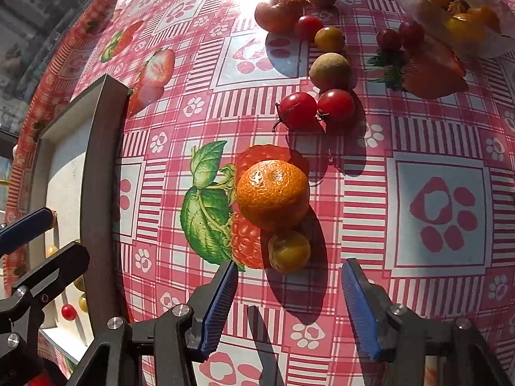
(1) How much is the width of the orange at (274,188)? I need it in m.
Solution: Around 0.035 m
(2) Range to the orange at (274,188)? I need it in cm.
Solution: Around 10.8 cm
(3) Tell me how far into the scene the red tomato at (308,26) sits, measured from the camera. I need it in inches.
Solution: Around 5.3 in
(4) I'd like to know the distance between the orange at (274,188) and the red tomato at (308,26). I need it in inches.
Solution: Around 5.0 in
